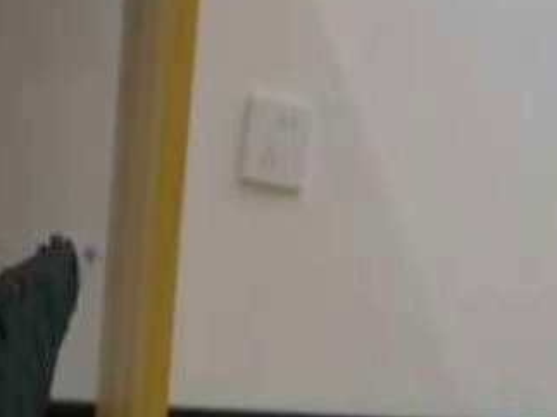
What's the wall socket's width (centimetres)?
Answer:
Probably around 8.4 cm.
